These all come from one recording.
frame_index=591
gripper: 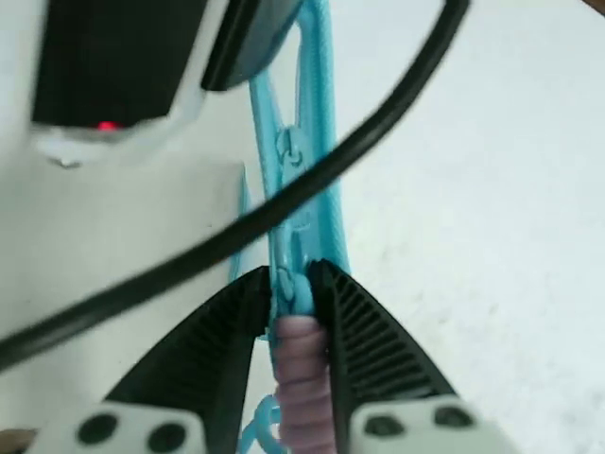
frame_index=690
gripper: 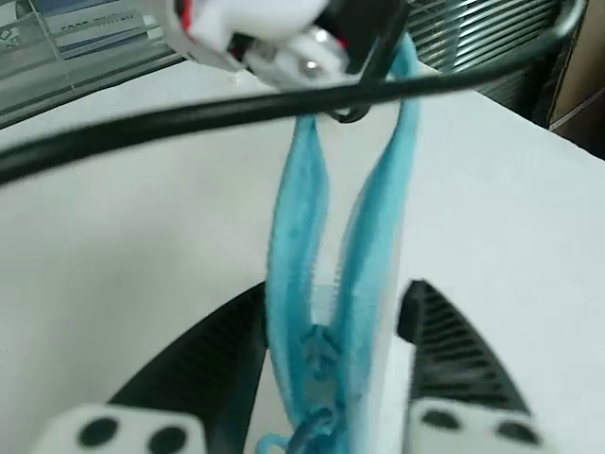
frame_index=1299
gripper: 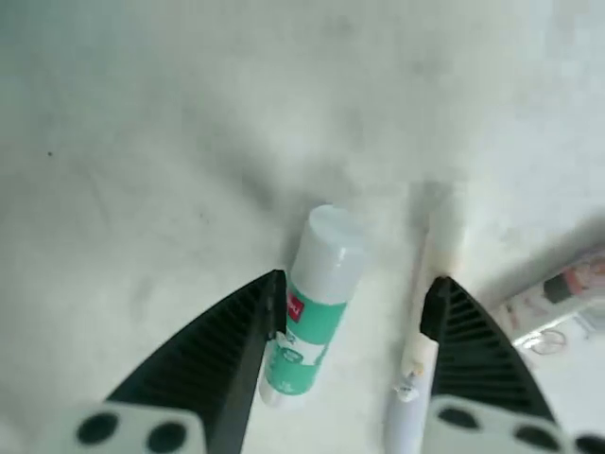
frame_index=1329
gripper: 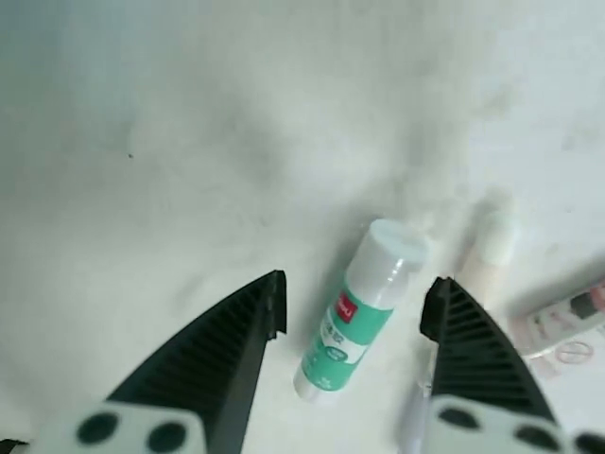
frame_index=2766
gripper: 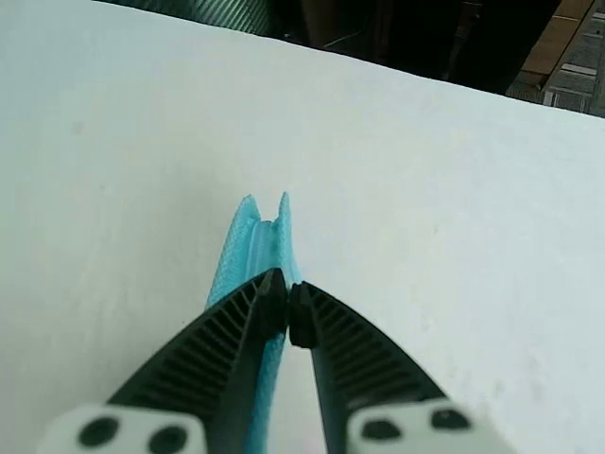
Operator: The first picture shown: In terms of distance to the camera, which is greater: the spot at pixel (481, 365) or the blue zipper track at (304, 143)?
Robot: the spot at pixel (481, 365)
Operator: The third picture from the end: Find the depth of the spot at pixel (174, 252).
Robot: 0.160 m
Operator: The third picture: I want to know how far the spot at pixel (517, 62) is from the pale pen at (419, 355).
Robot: 0.110 m
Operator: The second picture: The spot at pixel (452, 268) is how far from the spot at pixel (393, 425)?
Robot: 0.128 m
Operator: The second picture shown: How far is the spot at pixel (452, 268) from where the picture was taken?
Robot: 0.336 m
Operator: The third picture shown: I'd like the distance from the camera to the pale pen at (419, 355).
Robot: 0.168 m
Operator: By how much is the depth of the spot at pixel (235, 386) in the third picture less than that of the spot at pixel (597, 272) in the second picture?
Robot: 0.238 m
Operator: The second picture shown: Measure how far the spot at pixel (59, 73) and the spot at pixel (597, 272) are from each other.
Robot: 0.564 m
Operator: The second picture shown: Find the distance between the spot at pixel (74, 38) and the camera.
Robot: 0.479 m
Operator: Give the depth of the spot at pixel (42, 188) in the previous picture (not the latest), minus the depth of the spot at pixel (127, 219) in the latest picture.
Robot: -0.145 m
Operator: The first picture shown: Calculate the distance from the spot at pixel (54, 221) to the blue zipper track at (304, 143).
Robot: 0.235 m
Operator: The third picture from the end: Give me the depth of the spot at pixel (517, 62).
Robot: 0.111 m
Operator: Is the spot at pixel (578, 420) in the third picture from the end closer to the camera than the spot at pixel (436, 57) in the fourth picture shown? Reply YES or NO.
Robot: NO
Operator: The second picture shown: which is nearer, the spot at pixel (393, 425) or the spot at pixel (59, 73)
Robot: the spot at pixel (393, 425)
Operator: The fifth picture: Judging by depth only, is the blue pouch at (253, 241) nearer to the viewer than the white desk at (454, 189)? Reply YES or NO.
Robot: YES
